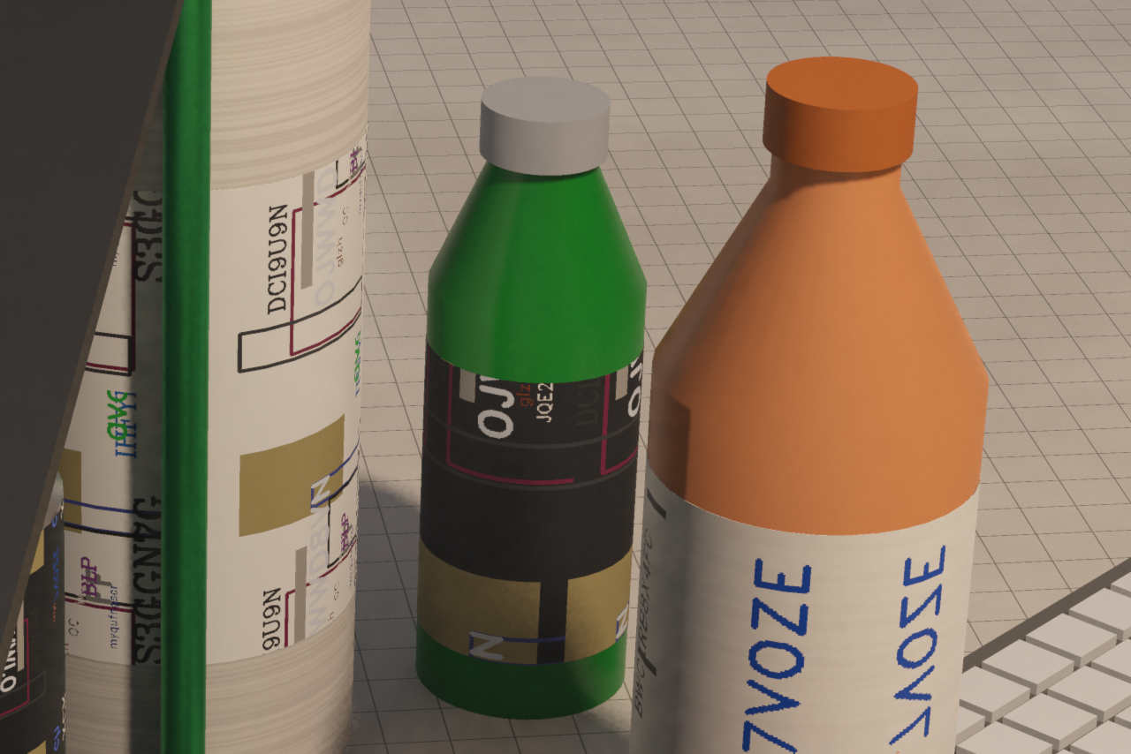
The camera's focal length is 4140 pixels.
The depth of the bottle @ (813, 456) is 81.3cm.
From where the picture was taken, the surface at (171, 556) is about 90.6cm away.
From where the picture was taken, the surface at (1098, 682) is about 99.1cm away.
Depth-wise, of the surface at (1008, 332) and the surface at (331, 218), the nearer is the surface at (331, 218).
